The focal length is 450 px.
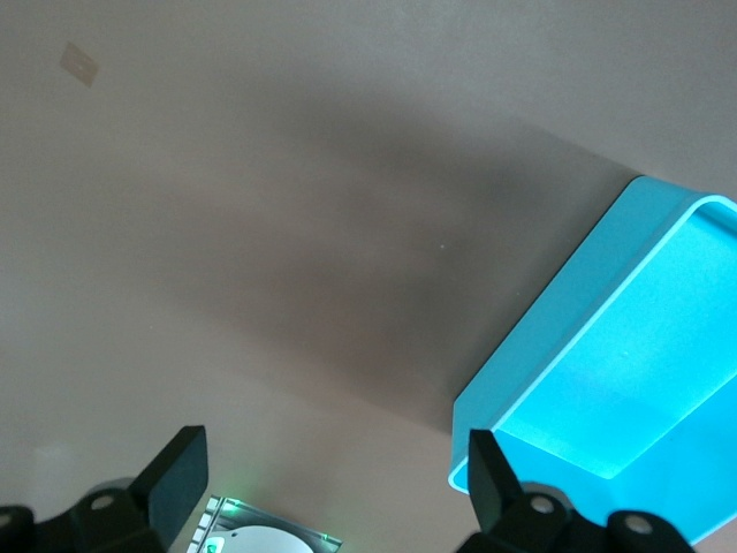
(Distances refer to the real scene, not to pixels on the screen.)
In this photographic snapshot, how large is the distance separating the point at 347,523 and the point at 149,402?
311 mm

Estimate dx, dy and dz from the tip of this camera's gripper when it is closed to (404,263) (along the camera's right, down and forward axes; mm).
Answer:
(43, -74, 266)

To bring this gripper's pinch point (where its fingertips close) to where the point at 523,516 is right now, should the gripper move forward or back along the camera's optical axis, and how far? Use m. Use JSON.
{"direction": "back", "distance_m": 0.063}

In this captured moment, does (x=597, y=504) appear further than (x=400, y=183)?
Yes

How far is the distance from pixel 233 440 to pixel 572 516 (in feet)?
1.729

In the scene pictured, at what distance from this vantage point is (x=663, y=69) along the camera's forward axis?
0.338m

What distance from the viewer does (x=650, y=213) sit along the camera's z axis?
0.322m

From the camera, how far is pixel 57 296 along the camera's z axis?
48.5 cm

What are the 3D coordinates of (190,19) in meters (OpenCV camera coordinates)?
(-0.144, -0.207, 0.352)

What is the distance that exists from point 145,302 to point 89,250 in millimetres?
76

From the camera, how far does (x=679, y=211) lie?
0.953 feet

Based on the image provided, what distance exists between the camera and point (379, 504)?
587 mm

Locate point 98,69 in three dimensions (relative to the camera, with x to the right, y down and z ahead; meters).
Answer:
(-0.232, -0.178, 0.376)

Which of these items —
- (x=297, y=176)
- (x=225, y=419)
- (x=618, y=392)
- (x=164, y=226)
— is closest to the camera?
(x=297, y=176)

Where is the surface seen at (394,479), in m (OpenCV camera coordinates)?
(0.029, 0.256, 0.564)

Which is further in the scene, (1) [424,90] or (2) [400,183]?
(2) [400,183]

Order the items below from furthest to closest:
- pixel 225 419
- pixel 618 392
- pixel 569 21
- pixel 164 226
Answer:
pixel 225 419, pixel 618 392, pixel 164 226, pixel 569 21

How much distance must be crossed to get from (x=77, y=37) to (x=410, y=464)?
551mm

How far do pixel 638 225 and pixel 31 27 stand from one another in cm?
51.0

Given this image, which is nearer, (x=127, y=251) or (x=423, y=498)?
(x=127, y=251)

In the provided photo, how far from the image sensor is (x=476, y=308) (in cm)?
44.4

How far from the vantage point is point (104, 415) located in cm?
56.1

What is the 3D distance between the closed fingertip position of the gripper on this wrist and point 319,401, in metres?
0.367

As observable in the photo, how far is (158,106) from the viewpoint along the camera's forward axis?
38.5 cm

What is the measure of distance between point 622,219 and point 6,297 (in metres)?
0.627

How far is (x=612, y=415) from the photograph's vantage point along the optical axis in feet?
1.585

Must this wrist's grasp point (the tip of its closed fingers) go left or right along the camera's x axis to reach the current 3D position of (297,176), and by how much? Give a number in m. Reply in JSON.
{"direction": "left", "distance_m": 0.055}
